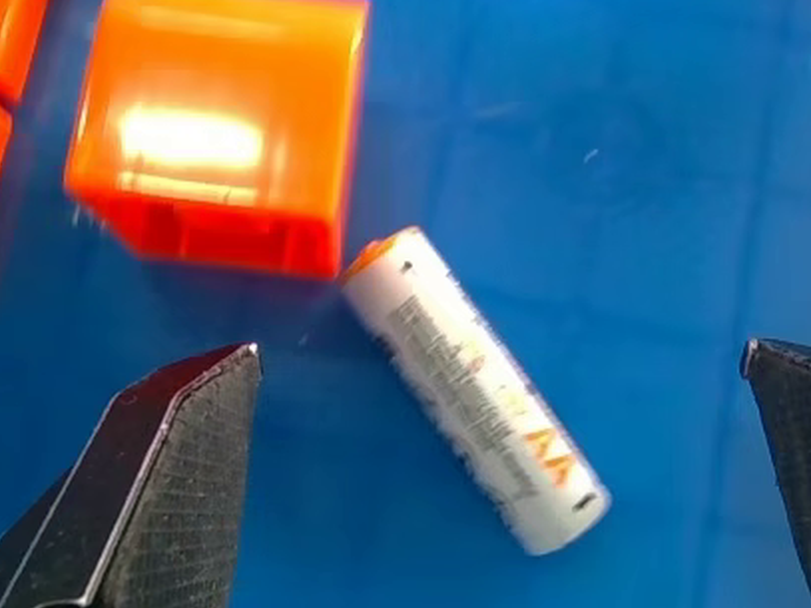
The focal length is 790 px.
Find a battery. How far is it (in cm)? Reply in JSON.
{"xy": [475, 391], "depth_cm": 12.2}
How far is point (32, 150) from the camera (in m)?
0.132
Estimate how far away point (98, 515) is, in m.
0.063
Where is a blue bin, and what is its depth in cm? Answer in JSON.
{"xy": [716, 146], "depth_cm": 14.6}
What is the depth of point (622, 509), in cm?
13.4
